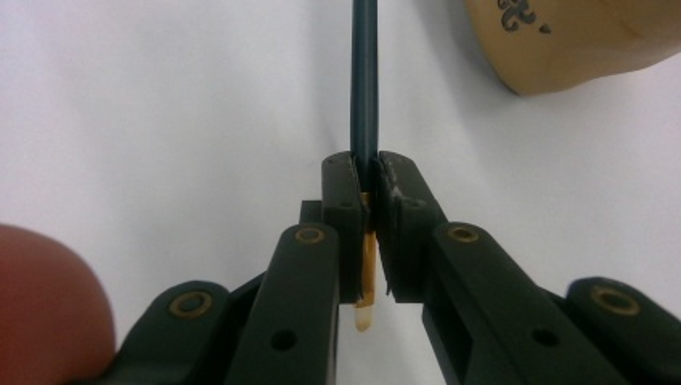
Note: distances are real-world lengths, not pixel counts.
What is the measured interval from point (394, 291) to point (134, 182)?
4.42 inches

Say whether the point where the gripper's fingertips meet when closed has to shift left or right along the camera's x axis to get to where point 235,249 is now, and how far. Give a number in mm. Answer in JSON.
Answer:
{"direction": "left", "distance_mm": 51}

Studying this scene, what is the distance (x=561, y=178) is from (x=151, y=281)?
0.566 feet

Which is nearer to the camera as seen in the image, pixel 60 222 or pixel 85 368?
pixel 85 368

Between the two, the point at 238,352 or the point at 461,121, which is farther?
the point at 461,121

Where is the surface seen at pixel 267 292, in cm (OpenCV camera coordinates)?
(-1.2, 1.7, 5.8)

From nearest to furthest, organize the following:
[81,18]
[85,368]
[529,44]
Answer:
[85,368]
[529,44]
[81,18]

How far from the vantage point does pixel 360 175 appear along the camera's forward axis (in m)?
0.099

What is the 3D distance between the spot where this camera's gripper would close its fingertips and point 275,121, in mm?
56

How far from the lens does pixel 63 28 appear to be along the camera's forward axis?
135 millimetres

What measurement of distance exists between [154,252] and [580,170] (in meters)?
0.178

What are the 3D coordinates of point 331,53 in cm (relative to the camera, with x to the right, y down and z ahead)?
(-0.3, -5.6, 14.0)

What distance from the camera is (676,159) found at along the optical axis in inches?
5.83

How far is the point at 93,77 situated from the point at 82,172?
0.123ft

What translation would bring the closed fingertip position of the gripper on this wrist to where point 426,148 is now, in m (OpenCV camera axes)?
(0.026, -0.024, 0.030)

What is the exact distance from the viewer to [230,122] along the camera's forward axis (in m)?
0.139

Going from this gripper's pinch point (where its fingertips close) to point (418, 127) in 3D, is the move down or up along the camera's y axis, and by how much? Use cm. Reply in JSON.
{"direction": "up", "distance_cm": 3.3}

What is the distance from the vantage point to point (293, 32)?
0.456ft

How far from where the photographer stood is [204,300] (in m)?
0.060

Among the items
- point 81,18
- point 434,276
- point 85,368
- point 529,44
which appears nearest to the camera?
point 85,368

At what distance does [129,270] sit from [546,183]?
0.173 metres

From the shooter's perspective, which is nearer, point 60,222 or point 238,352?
point 238,352

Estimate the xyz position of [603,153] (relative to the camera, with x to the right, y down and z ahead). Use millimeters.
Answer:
(111, -17, 146)

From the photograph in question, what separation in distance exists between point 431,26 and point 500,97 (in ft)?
0.133

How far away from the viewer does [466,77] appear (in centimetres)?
14.3

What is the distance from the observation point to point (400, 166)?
9.5cm

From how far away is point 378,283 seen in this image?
0.139m
